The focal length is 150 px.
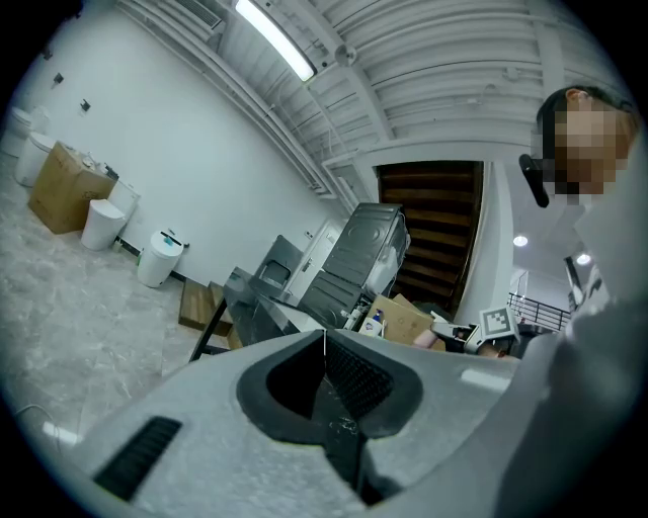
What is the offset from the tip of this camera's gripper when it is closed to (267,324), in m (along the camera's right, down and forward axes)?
(-0.170, 0.145, 0.292)

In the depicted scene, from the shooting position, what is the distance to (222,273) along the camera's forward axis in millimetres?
2073

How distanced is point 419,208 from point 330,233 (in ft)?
6.389

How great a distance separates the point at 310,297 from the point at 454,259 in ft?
6.422

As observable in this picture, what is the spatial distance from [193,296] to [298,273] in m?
1.904

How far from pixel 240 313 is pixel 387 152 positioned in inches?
79.20

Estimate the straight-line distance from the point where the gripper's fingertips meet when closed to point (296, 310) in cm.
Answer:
70.5

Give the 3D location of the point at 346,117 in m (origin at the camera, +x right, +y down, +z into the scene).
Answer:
(0.283, -1.746, 1.540)

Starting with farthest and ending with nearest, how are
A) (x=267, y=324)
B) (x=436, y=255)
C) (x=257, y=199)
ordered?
(x=257, y=199), (x=436, y=255), (x=267, y=324)

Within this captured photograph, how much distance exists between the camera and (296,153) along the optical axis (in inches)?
82.53

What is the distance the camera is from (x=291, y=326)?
447 mm

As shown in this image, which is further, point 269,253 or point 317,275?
point 269,253

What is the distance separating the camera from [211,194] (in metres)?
1.749

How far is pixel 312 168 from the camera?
2265 mm

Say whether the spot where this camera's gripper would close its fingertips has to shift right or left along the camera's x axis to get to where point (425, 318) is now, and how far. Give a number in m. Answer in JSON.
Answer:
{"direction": "right", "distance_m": 0.421}

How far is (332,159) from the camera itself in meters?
1.970

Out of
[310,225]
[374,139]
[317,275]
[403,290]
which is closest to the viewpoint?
[317,275]

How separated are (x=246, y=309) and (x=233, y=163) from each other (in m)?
2.280

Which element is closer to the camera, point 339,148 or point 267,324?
point 267,324

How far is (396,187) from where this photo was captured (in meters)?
1.967

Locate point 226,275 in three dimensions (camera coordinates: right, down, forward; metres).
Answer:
(-1.515, 0.316, 2.119)

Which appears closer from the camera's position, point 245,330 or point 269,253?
point 245,330

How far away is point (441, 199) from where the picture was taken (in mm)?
1513

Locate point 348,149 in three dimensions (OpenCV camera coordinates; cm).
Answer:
(36.1, -157.6, 198.6)

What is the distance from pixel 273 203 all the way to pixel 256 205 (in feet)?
0.985

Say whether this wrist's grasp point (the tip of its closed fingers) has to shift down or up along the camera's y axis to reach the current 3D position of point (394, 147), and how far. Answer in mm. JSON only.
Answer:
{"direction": "up", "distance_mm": 1250}

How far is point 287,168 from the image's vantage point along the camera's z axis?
2.404 meters
